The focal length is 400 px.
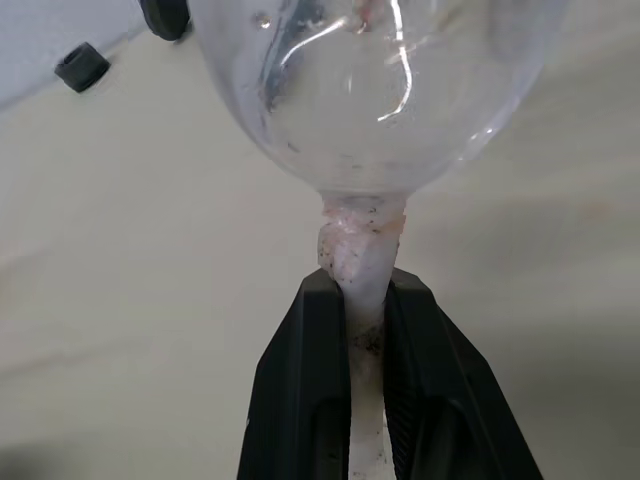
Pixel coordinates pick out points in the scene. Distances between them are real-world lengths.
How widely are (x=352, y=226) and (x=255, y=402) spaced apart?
1.40 inches

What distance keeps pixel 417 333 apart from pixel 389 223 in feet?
0.07

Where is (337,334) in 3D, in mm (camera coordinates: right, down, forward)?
(4, 15, 65)

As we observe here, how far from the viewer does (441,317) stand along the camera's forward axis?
0.232 ft

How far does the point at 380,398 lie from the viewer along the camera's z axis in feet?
0.27

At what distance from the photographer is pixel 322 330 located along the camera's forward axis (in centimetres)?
6.6

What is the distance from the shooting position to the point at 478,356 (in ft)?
0.22

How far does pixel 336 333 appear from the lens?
0.07m

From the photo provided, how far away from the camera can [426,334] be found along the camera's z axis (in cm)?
6.7

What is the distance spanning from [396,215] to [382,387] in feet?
0.11

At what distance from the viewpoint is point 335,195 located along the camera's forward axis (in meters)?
0.08

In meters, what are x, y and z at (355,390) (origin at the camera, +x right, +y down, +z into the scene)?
(0.008, 0.030, 0.079)

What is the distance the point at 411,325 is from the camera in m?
0.07
